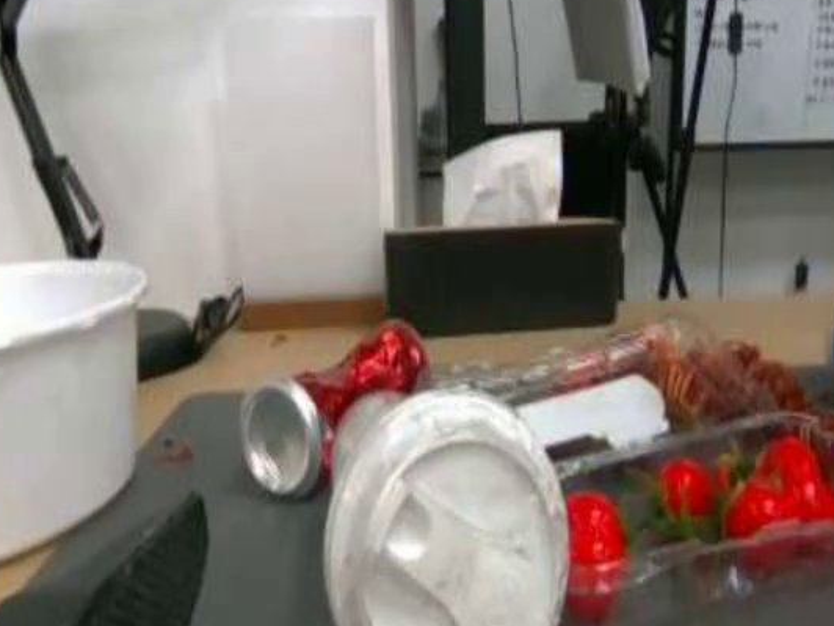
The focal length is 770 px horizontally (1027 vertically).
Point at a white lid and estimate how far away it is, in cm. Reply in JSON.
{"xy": [447, 543], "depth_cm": 26.0}
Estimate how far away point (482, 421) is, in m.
0.264
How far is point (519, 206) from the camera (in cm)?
78.0
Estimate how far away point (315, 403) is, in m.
0.440
